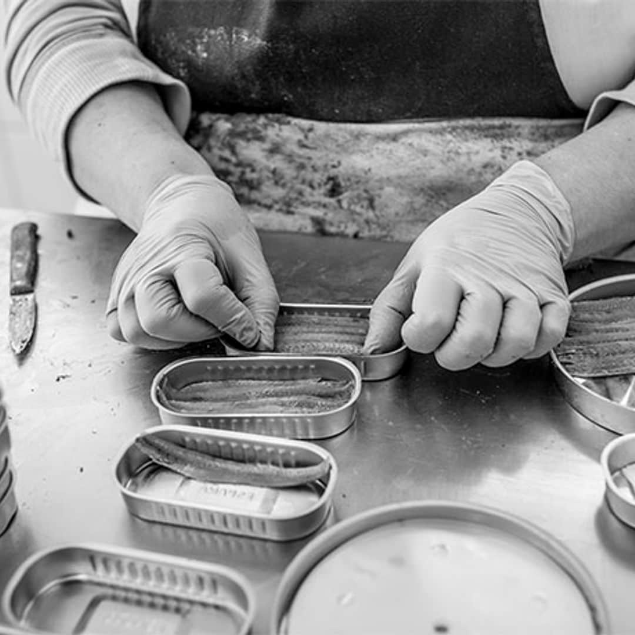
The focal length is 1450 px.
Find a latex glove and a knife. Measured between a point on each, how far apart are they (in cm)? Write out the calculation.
Latex glove: at (483, 277), depth ≈ 73.9 cm
Knife: at (23, 286), depth ≈ 87.2 cm
Difference in the image plane ≈ 26.2 cm
Depth difference = 87.2 - 73.9 = 13.3 cm
Total distance = sqrt(difference in the image plane^2 + depth difference^2) = sqrt(26.2^2 + 13.3^2) = 29.4 cm
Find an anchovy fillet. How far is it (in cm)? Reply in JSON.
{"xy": [227, 465], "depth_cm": 69.7}
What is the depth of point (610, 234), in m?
0.823
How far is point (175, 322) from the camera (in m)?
0.769
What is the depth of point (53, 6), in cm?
93.4
